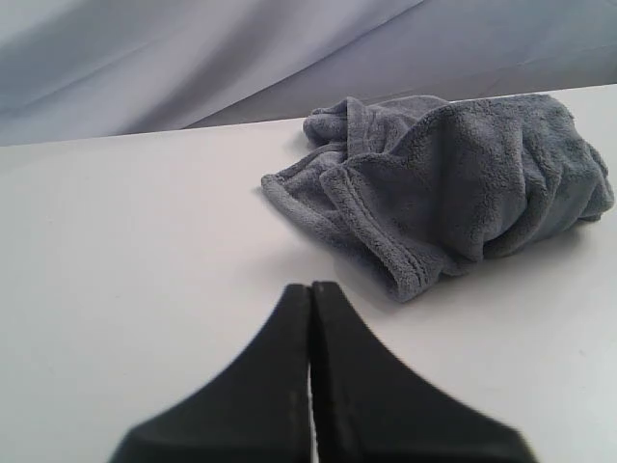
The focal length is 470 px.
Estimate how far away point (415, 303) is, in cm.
36.1
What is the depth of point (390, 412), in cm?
6.1
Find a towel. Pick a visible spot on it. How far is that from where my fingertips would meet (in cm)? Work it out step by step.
Where the fingertips would meet: at (313, 336), depth ≈ 12.0 cm
Towel: at (453, 183), depth ≈ 35.2 cm
Forward = object depth - fingertip depth = 35.2 - 12.0 = 23.2 cm
Right of the fingertips ≈ 10.7 cm
Down from the fingertips ≈ -5.1 cm
Straight-line distance = √(forward² + right² + down²) = √(23.2² + 10.7² + (-5.1)²) = 26.1 cm
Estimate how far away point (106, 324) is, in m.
0.383
